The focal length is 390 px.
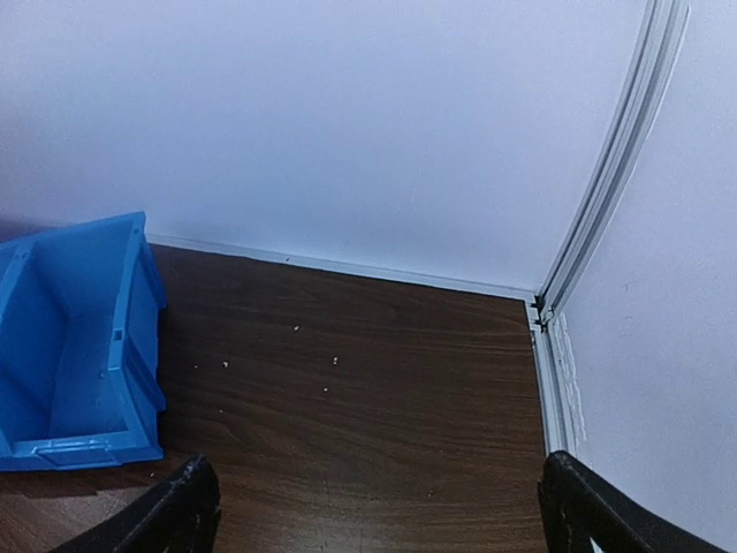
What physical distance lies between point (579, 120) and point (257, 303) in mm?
410

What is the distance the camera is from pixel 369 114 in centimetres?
38.5

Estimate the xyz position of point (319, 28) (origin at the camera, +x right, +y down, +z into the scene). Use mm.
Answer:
(-53, -240, 329)

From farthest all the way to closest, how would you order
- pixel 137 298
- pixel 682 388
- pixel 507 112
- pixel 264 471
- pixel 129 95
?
pixel 129 95, pixel 507 112, pixel 137 298, pixel 264 471, pixel 682 388

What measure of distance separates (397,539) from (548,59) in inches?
17.72

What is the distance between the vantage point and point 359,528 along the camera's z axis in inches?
10.56

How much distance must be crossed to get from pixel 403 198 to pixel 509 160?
0.423 feet

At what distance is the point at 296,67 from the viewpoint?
359 mm

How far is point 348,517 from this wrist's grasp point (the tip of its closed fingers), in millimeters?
232

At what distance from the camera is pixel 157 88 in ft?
1.254

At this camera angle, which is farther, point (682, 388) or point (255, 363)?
point (255, 363)

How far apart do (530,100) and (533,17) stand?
86mm

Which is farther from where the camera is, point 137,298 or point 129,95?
point 129,95

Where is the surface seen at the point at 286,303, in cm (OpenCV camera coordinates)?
(-10.1, 3.4, 44.2)

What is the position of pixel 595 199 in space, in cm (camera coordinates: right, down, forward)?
(25.0, -8.3, 38.7)

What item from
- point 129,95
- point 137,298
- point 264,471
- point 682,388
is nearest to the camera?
point 682,388

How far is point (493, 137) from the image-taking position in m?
0.381

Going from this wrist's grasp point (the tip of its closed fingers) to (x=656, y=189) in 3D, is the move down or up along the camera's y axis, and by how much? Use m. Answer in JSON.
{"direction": "up", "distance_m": 0.134}

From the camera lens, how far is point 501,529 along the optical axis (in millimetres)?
270

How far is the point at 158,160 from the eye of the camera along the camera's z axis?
1.475 feet

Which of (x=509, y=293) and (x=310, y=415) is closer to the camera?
(x=310, y=415)

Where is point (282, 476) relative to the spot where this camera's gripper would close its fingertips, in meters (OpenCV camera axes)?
(-0.079, 0.117, 0.203)

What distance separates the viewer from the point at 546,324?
0.463 metres

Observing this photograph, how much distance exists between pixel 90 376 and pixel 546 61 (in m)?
0.565

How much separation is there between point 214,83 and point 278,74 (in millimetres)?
78

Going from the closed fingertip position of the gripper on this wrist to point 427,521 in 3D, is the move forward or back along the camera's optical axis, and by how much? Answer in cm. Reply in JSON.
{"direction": "forward", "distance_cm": 18.3}

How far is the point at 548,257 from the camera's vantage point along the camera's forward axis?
47.0 centimetres
